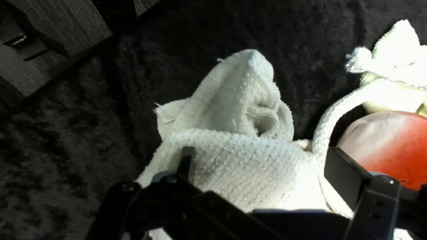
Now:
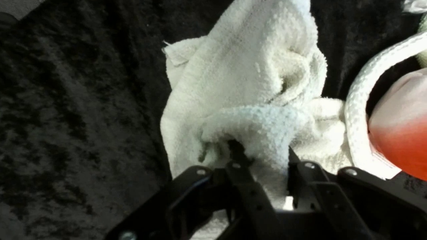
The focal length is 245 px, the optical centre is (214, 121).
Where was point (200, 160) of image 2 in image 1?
hidden
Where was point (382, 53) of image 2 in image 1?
[335, 104]
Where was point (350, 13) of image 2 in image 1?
[306, 74]
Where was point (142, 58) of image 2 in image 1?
[138, 121]
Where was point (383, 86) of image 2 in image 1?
[339, 131]
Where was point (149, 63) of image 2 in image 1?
[145, 125]
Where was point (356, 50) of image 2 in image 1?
[315, 102]
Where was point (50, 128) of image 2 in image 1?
[52, 191]
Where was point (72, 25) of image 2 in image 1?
[75, 98]
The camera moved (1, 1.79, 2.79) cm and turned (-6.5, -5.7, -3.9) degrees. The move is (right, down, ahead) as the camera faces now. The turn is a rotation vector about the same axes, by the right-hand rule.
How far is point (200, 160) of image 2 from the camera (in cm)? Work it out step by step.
Same point in image 1: hidden, so can't triangulate
Estimated depth ≈ 14.9 cm
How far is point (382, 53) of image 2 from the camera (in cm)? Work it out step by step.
Same point in image 1: (335, 104)
Lens distortion: small
Without the rotation = (335, 104) rotated by (6.5, 5.7, 3.9) degrees = (371, 84)
Shift in y = 84 − 53 = 31 px
Pixels from centre = 84 − 121 = -37 px
Depth = (focal length × move down − pixels from centre × move ahead) ÷ shift = (245 × 1.79 − (-37) × 2.79) ÷ 31 = (438.55 − (-103.23)) ÷ 31 = 541.78 ÷ 31 = 17.5 cm
